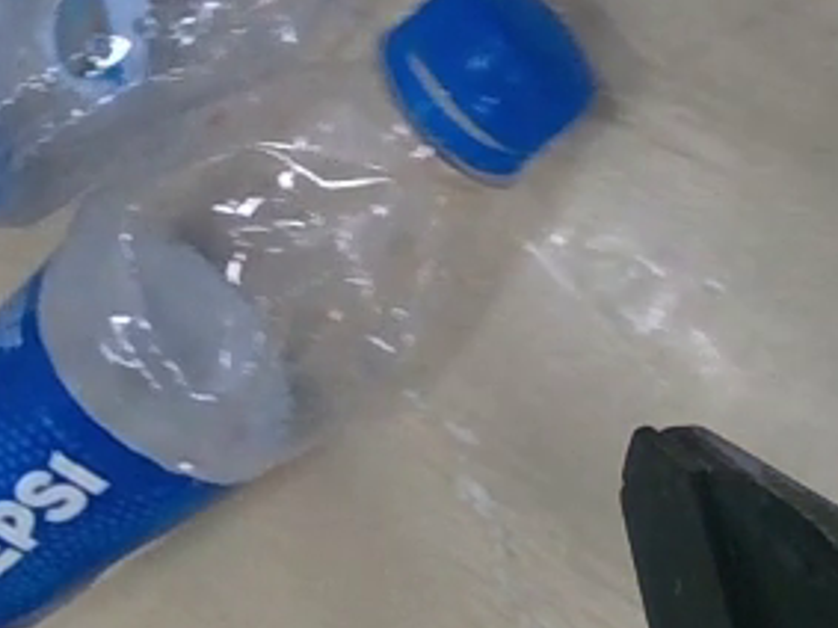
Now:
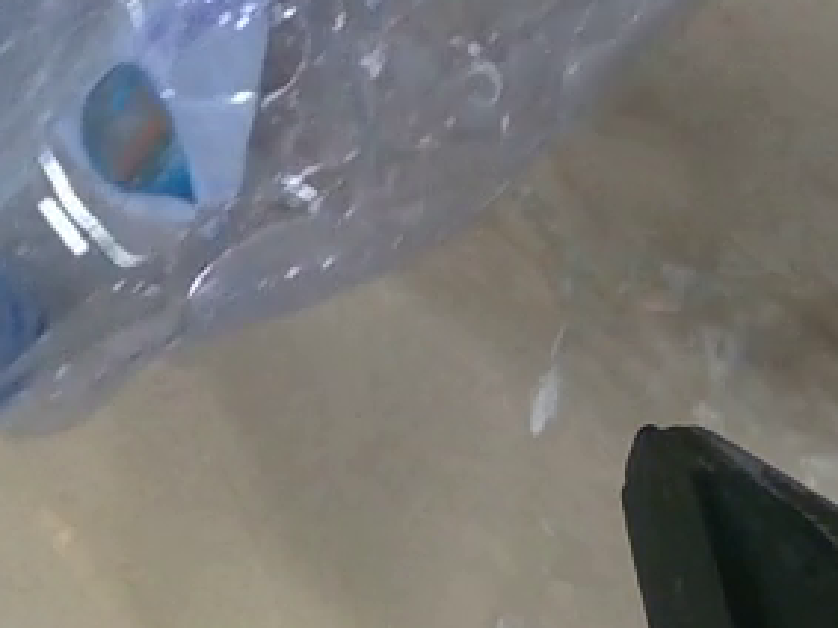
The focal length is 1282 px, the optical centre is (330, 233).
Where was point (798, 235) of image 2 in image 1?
out of view
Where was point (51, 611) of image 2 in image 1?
hidden
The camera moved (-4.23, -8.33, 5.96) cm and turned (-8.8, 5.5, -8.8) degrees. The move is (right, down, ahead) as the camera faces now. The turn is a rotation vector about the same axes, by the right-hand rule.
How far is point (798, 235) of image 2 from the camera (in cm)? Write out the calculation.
Same point in image 1: out of view, so can't triangulate
Depth by eye ≈ 15.4 cm
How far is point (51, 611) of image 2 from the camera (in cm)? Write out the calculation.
Same point in image 1: hidden, so can't triangulate
Depth by eye ≈ 24.5 cm
